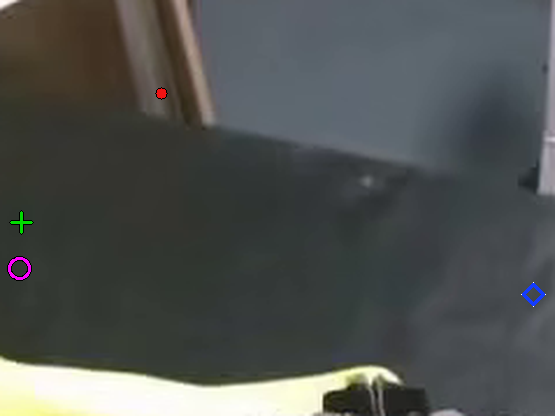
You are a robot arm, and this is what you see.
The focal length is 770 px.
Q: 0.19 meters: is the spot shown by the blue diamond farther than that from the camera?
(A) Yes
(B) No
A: A
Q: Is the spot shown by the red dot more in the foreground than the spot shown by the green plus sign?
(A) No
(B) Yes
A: A
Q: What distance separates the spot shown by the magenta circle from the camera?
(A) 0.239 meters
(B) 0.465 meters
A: B
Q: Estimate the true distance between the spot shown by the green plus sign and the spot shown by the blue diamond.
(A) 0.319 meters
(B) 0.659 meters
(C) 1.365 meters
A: A
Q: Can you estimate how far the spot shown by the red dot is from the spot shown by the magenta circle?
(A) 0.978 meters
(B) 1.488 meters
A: A
